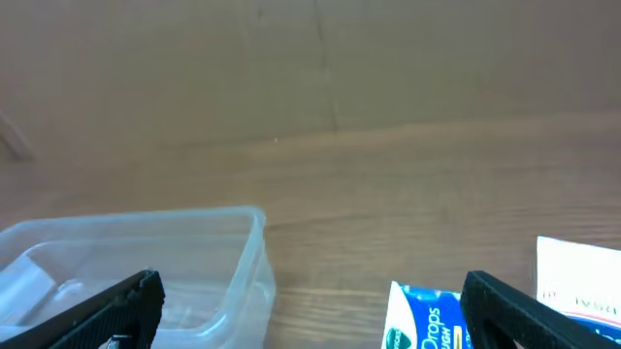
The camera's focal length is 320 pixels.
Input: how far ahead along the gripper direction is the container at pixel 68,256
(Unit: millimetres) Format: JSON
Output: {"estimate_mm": 236}
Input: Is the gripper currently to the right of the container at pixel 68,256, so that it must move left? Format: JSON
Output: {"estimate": true}
